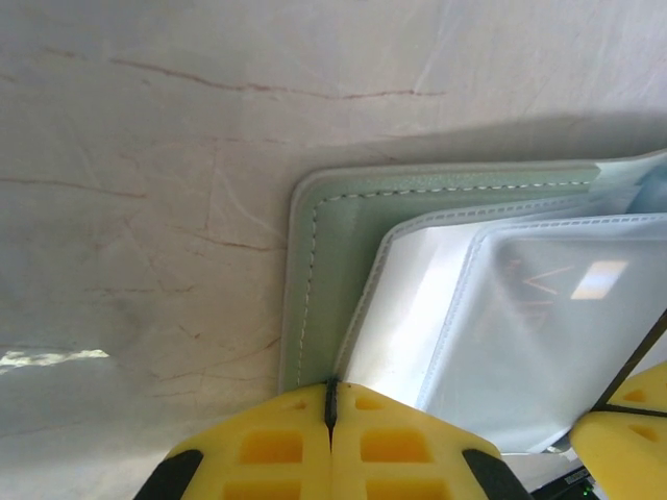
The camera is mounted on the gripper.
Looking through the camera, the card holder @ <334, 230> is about 2.6 in away.
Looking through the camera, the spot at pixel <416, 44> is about 2.2 in away.
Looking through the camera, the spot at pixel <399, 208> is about 2.6 in away.
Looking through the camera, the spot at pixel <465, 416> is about 4.4 in away.
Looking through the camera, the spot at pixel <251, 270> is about 2.6 in away.
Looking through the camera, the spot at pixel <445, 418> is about 4.4 in away.
